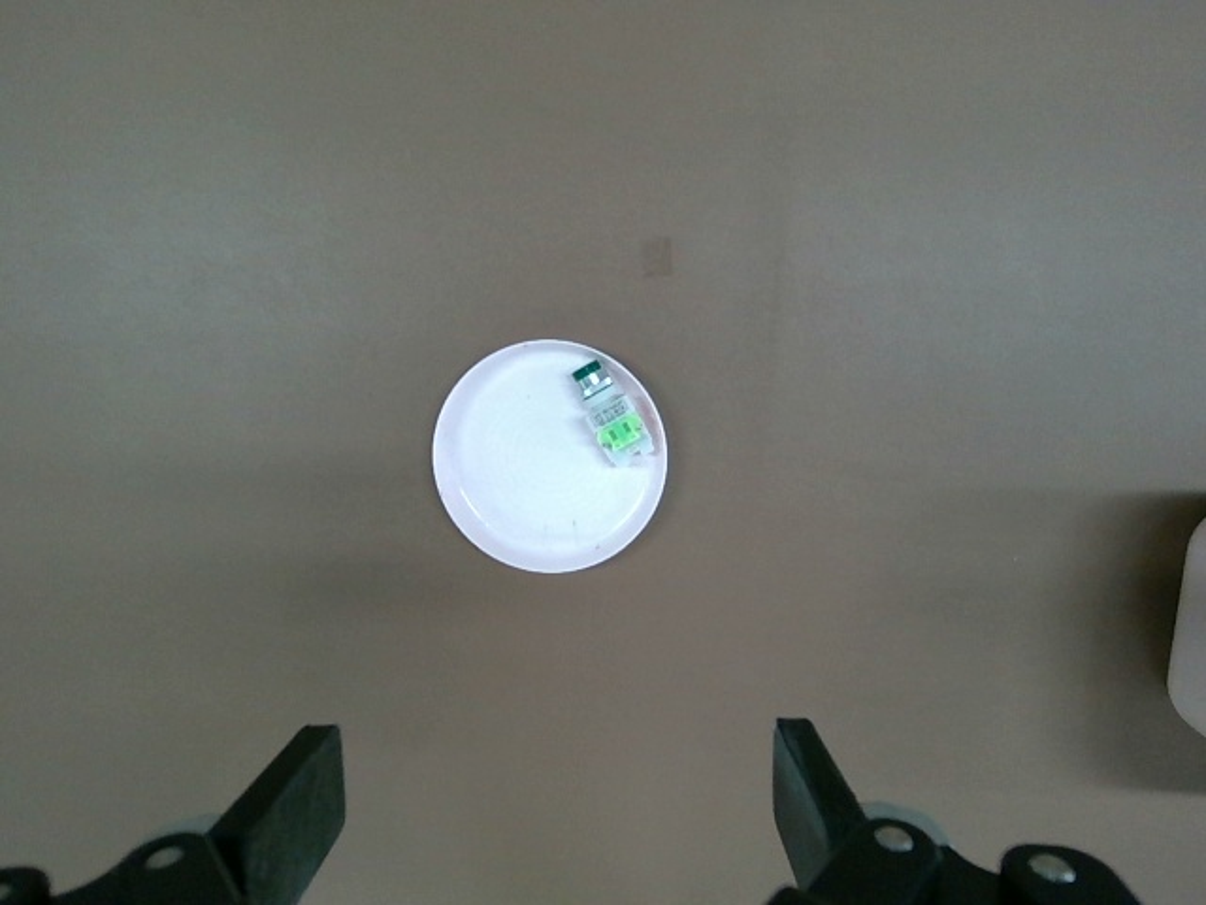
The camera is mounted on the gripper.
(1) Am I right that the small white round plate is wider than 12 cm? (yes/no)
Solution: Yes.
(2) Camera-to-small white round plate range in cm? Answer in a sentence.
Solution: Looking through the camera, the small white round plate is about 59.4 cm away.
